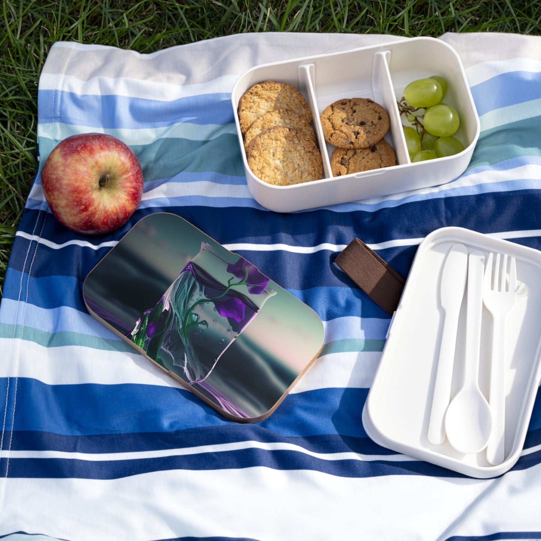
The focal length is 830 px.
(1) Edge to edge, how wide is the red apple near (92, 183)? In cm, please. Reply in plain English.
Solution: The real width of the red apple near (92, 183) is roughly 7.5 cm.
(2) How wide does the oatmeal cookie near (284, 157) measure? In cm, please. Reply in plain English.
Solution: The estimated width of the oatmeal cookie near (284, 157) is 5.6 cm.
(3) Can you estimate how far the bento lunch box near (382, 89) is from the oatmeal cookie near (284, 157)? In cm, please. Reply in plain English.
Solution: distance from the oatmeal cookie near (284, 157) to the bento lunch box near (382, 89) is roughly 9.9 cm
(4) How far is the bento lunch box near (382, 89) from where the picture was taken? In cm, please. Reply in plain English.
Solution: The distance between the camera and the bento lunch box near (382, 89) comes out to 64.8 cm.
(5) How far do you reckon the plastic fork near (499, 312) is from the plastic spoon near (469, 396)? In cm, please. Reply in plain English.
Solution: Going straight from the plastic fork near (499, 312) to the plastic spoon near (469, 396) covers 6.6 cm.
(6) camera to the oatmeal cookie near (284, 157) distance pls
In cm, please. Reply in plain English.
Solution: In this image, the depth of the oatmeal cookie near (284, 157) is roughly 62.2 cm.
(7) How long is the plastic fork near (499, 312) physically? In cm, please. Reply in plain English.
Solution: In real life, the plastic fork near (499, 312) is about 14.9 cm long.
